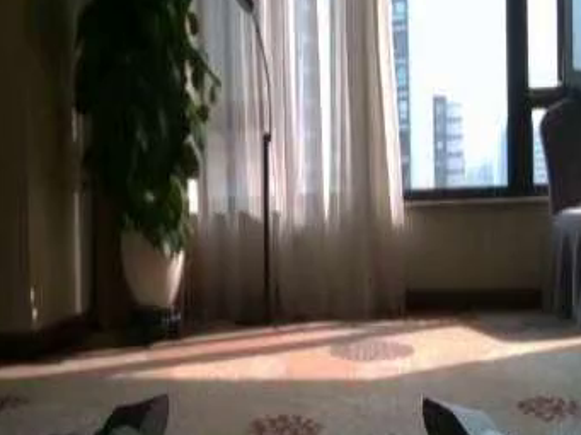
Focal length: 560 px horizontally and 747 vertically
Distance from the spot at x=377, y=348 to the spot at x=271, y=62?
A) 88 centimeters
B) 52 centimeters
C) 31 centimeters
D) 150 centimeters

D

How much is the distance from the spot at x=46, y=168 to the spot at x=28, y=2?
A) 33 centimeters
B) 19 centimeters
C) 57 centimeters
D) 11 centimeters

C

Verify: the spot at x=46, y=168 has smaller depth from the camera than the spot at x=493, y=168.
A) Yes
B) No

A

